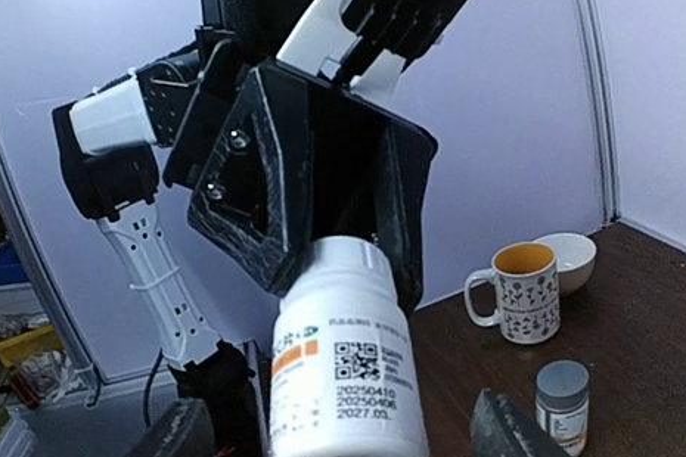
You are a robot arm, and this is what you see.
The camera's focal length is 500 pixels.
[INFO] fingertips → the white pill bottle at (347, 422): 11 mm
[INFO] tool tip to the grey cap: 412 mm
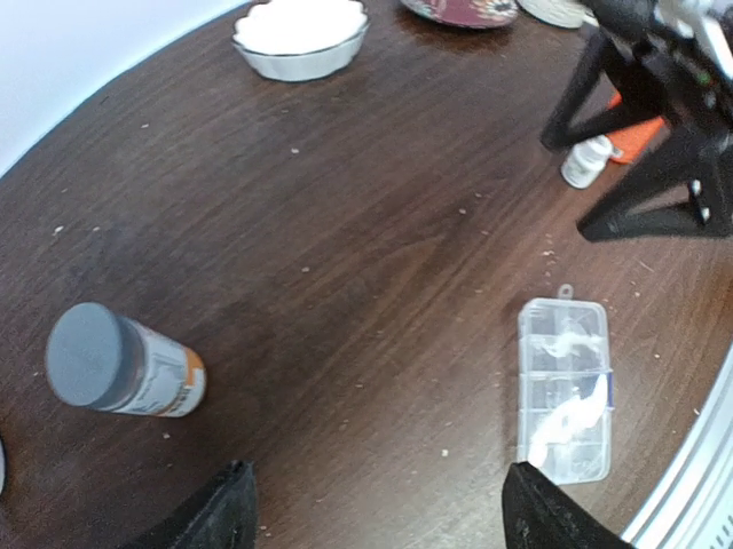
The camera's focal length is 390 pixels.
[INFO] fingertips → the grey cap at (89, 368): 146 mm
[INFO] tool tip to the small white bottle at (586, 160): 300 mm
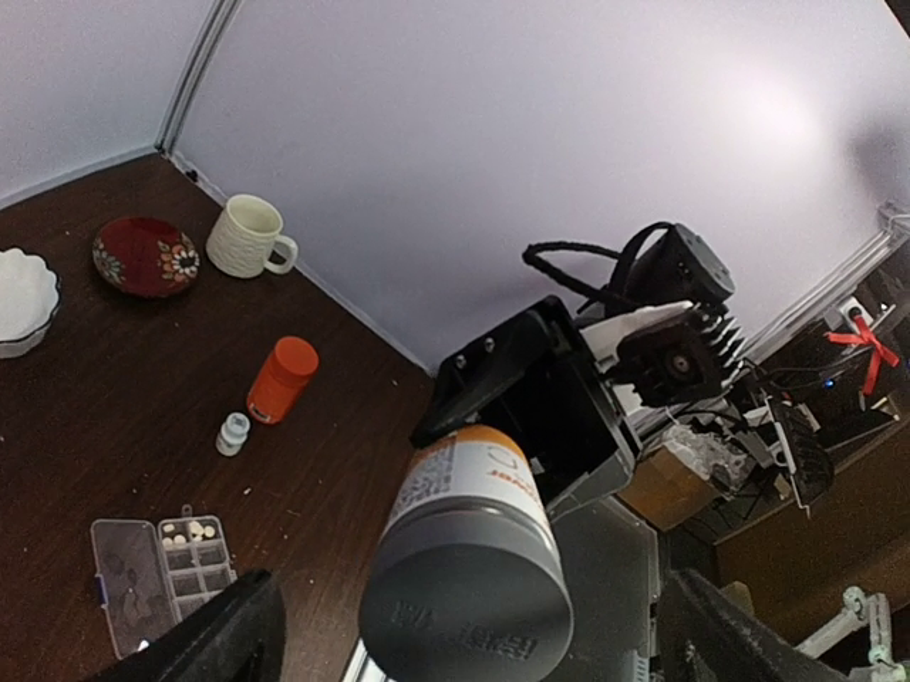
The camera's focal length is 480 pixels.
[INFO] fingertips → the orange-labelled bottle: 432 mm
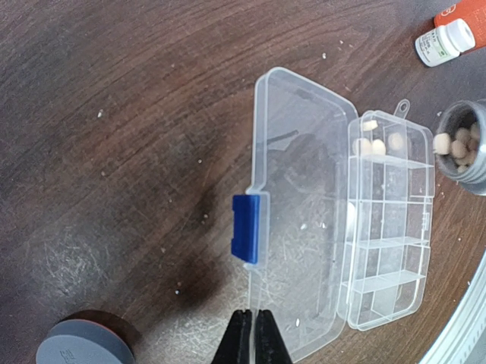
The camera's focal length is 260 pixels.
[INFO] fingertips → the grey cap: 81 mm
